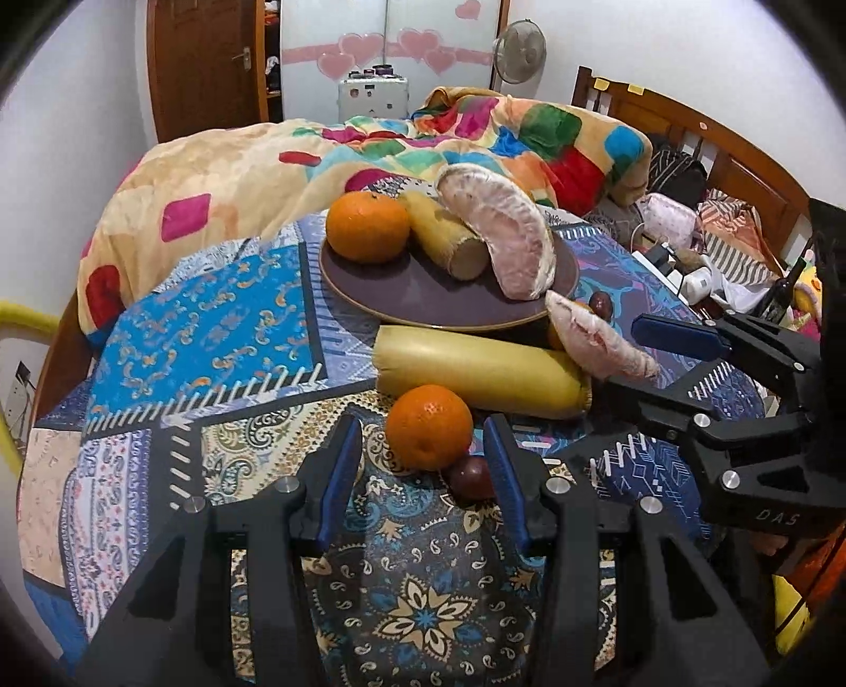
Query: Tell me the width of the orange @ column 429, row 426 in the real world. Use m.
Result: 0.035 meters.
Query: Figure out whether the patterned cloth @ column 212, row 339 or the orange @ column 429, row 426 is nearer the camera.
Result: The orange.
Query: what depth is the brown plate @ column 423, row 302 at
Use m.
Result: 0.211 meters.
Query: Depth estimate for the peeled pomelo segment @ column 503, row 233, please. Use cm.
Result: 20.3 centimeters.
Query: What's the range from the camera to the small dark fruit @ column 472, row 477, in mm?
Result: 123 millimeters.
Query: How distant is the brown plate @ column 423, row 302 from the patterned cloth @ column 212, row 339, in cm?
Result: 14.8 centimeters.
